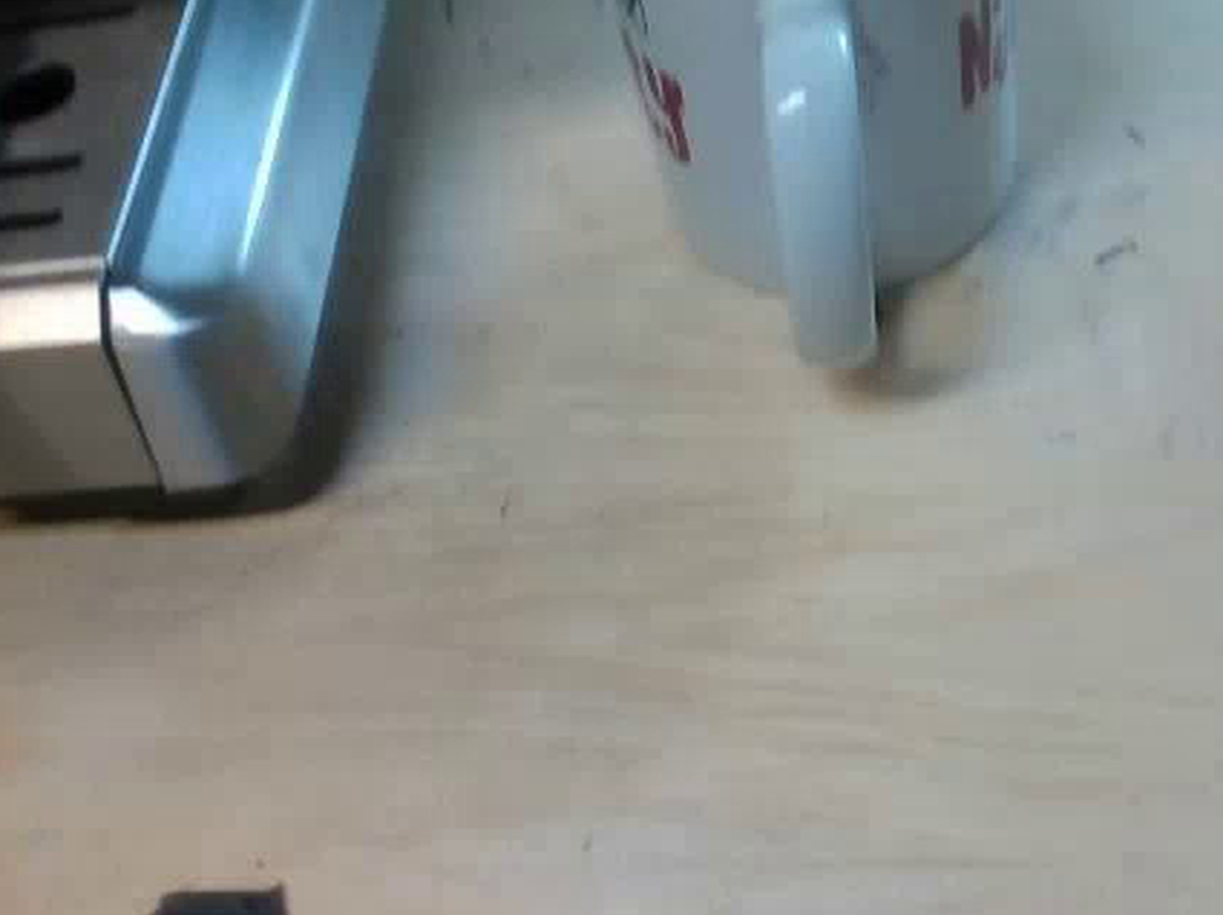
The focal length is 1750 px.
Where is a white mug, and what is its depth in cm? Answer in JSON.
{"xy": [815, 7], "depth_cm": 31.1}
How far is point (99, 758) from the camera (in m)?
0.34
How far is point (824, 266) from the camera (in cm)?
32.4
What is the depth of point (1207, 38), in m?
0.41
